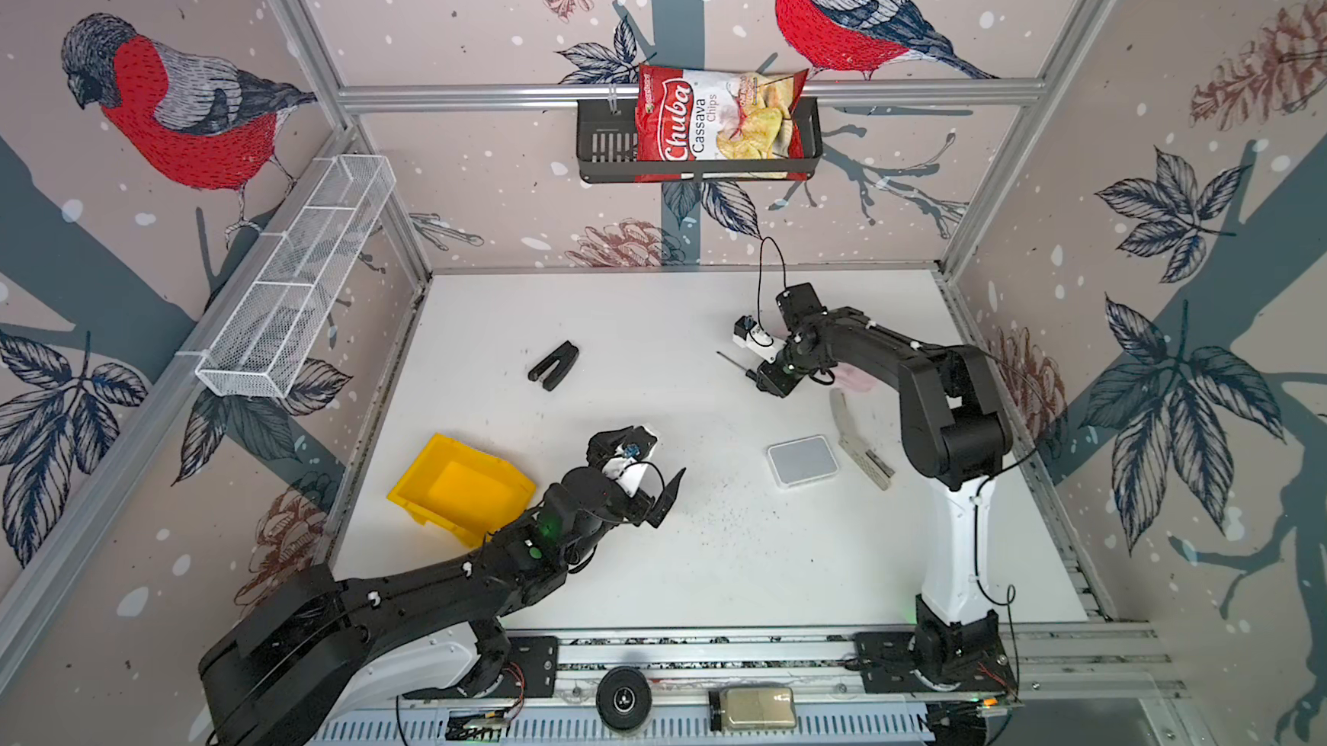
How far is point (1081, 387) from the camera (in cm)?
89.7
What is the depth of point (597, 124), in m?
0.948
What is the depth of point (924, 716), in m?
0.714
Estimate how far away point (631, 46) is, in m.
0.918
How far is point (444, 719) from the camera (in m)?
0.716
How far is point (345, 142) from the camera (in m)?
0.957
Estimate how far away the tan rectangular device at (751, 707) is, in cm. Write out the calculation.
Opposite edges: (708, 709), (794, 705)
True span ≈ 10.7 cm
Apparent span = √((794 − 708)² + (709 − 705)²) = 86 px
Focal length ≈ 550 px
Depth = focal length × true span ÷ apparent span = 550 × 10.7 ÷ 86 = 68.4 cm
